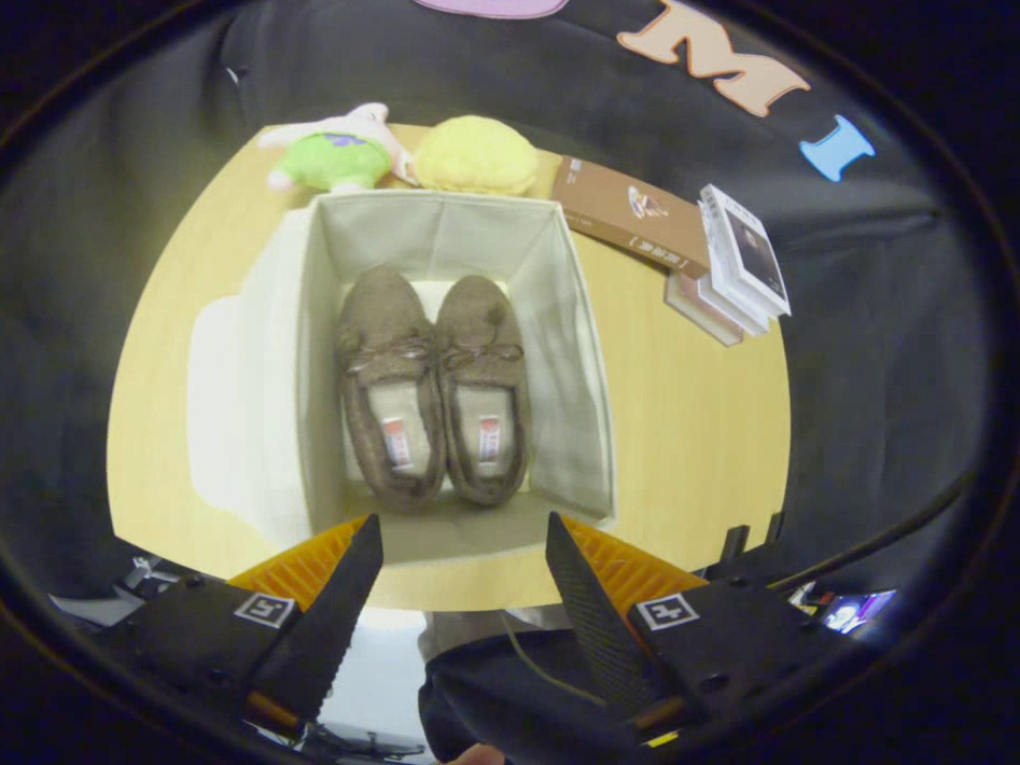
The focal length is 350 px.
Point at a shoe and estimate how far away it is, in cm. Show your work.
Location: (483, 375)
Opposite edges: (442, 394), (526, 386)
Size in pixels = sqrt((526 - 442)**2 + (394 - 386)**2) = 84 px
Actual size ~ 7.2 cm
Depth = focal length * actual size / size in pixels = 350 * 7.2 / 84 = 30.0 cm
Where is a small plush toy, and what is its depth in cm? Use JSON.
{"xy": [477, 157], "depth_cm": 33.1}
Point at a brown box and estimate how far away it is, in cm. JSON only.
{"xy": [636, 217], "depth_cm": 42.5}
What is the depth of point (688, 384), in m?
0.46
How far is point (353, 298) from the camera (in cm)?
29.6
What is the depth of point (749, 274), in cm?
40.3
